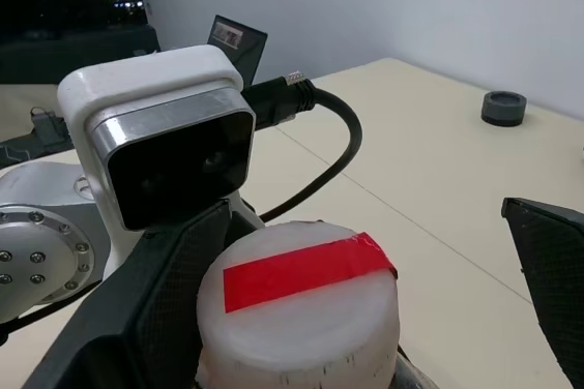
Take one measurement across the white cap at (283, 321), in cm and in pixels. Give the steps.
Actual size ~ 3.9 cm
Edge pixels: (198, 321), (399, 321)
Size in pixels = 399 - 198 = 201 px
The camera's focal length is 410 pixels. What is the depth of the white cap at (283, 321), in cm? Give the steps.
Distance from the camera = focal length * actual size / size in pixels = 410 * 3.9 / 201 = 8.0 cm
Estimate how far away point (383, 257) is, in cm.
8.9
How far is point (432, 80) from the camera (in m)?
0.765
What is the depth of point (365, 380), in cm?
7.5
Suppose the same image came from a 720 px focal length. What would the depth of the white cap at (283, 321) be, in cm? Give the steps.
Distance from the camera = focal length * actual size / size in pixels = 720 * 3.9 / 201 = 14.0 cm
